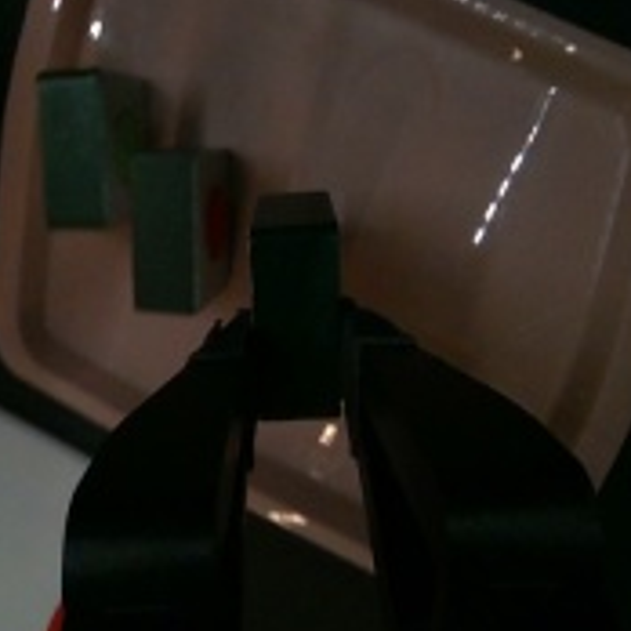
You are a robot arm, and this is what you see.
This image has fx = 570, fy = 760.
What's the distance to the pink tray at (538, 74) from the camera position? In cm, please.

~17.7 cm

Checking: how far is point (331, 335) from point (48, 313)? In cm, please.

~13.4 cm

